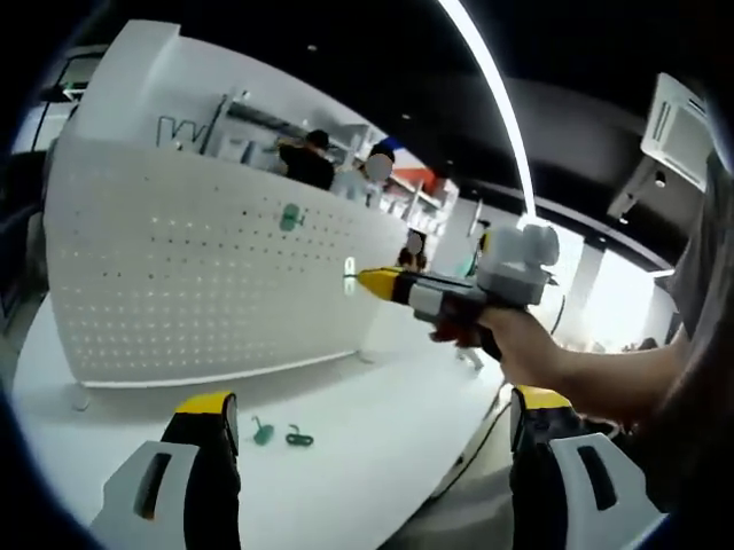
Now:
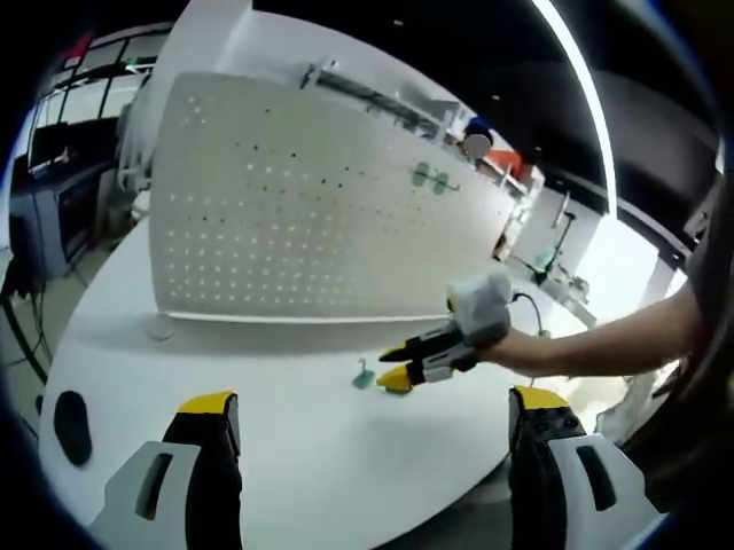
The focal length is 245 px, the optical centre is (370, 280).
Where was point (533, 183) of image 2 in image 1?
[447, 196]
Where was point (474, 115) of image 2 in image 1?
[384, 136]
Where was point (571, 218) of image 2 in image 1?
[486, 225]
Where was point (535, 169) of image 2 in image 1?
[448, 182]
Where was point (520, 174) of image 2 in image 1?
[432, 189]
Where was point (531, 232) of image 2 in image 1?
[448, 244]
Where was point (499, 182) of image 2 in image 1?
[411, 200]
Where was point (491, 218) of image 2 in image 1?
[387, 247]
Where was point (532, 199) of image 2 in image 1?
[447, 212]
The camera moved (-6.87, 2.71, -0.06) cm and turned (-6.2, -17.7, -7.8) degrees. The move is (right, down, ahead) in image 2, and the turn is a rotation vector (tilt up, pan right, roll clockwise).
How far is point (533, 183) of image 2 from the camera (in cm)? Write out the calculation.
Match in image 1: (447, 196)
Lens distortion: too large to triangulate
Estimated depth ≈ 379.4 cm
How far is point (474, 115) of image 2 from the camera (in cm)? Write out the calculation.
Match in image 1: (384, 136)
Lens distortion: too large to triangulate
Estimated depth ≈ 294.1 cm
